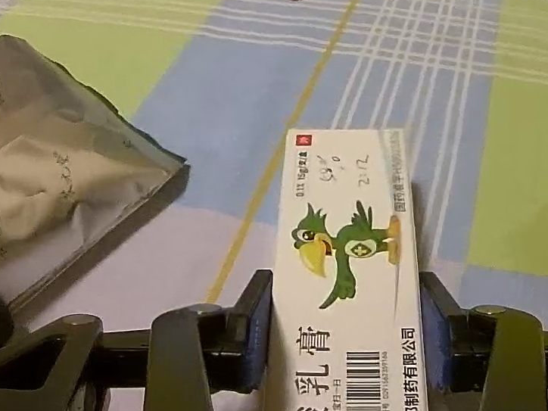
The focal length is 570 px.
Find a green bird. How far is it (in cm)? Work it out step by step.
Location: (356, 239)
Edges: (303, 262), (398, 223)
Size in the image = sqrt((398 - 303)**2 + (262 - 223)**2) = 103 px
Real size ~ 2.5 cm
Depth = focal length * real size / size in the image = 570 * 2.5 / 103 = 13.8 cm
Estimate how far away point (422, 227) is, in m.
0.186
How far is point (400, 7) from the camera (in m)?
0.273
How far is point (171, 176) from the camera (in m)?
0.196
